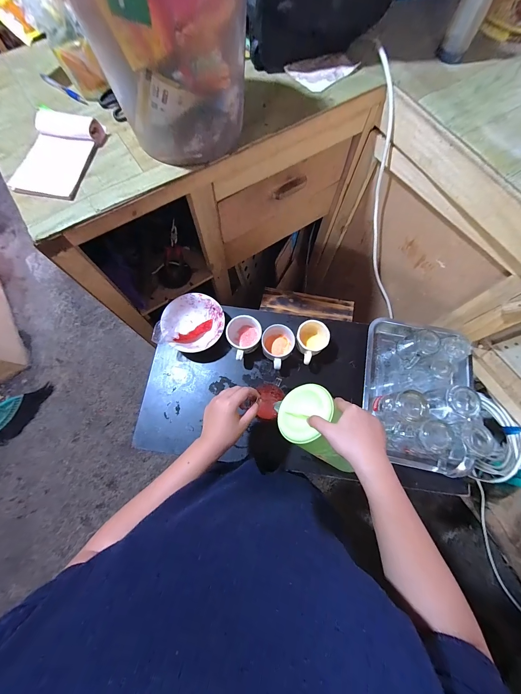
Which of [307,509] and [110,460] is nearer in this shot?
[307,509]

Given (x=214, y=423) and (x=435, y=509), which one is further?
(x=435, y=509)

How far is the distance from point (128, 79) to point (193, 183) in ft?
0.534

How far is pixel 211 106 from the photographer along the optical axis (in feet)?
1.365

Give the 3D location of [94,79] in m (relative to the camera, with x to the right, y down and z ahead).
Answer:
(-0.321, -0.516, 0.512)

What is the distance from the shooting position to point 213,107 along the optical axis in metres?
0.417

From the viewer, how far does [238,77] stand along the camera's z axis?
0.422m

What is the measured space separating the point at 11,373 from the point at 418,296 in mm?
1771

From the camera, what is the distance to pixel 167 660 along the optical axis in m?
0.169

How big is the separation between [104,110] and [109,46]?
0.232 meters

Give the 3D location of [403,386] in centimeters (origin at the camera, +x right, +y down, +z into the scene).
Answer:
(32.1, 8.9, 59.6)

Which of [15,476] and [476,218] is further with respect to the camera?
[15,476]

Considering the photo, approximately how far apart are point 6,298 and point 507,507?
250.6 cm

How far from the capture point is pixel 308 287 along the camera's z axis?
1.213 m

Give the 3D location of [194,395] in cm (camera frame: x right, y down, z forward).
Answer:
(-16.6, 12.3, 66.8)

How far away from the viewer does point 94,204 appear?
0.471 metres

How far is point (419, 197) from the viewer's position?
65.5cm

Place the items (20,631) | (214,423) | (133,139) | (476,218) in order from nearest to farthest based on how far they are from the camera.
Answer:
(20,631)
(214,423)
(133,139)
(476,218)

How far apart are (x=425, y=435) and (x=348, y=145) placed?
2.367 feet

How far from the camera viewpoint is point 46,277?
1448 millimetres

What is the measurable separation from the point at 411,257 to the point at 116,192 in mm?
755

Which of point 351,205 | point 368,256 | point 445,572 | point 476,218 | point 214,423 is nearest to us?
point 445,572

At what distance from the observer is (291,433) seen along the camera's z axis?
1.510ft
